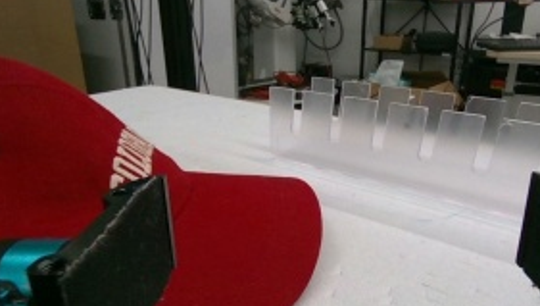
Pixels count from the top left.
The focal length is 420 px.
If you stretched a string from the point at [120, 112] straight to the point at [266, 31], how long would it be?
Close to 2782 mm.
Give me the direct distance from the point at [218, 270] to the point at [377, 199].
Around 143 mm, point to point.
how far the point at [391, 70] from the point at [20, 189]
The distance is about 2780 mm.
depth of the point at [266, 31]
It's 3216 mm away.
For this image, determine the depth of the point at [377, 199].
303 mm.
Which object has the greater depth, the point at [120, 112] or the point at [400, 147]?
The point at [120, 112], I'd say.
